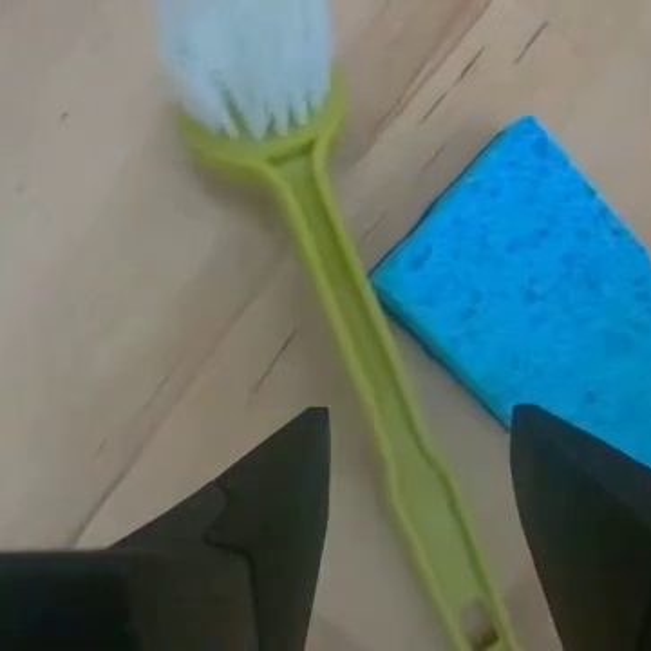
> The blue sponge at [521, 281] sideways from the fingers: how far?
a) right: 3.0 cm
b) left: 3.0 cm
a
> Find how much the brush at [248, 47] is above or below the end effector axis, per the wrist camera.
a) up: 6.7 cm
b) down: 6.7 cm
a
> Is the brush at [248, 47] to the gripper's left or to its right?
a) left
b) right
a
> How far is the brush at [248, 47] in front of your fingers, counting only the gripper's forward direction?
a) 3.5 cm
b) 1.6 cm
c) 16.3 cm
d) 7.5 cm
a
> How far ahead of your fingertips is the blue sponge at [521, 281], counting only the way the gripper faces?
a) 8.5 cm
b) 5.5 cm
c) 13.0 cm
b
